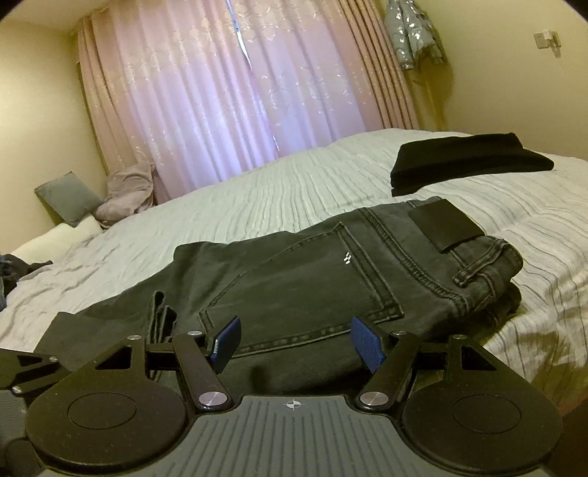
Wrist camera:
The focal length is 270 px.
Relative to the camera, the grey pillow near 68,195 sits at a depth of 4.7 ft.
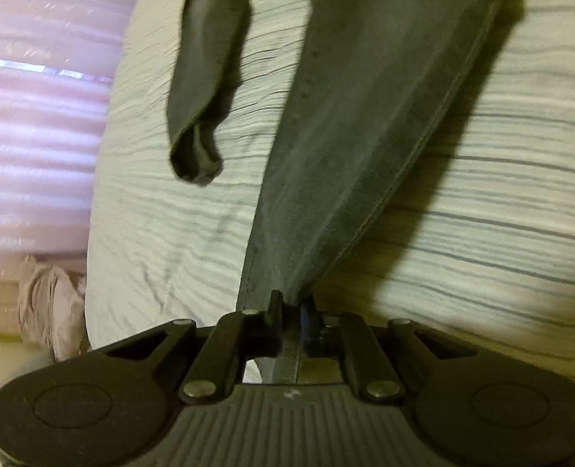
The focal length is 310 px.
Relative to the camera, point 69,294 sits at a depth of 3.8 ft.
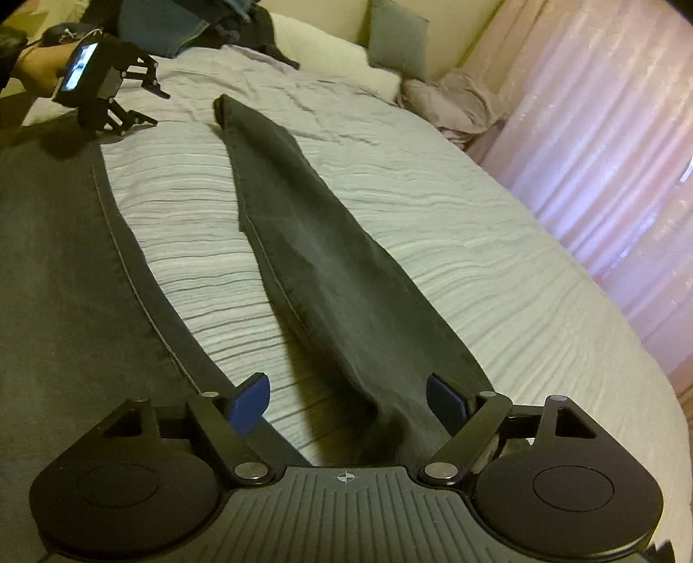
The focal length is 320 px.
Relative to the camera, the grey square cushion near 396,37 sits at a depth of 4.0 ft.
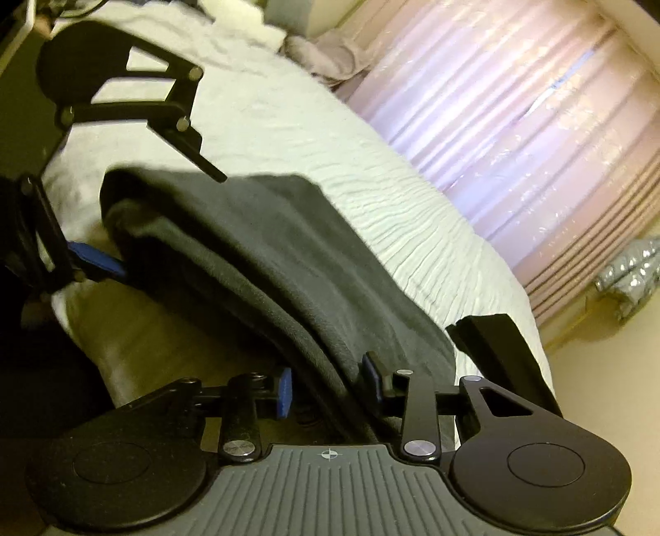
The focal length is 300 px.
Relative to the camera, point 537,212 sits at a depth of 5.6 ft.
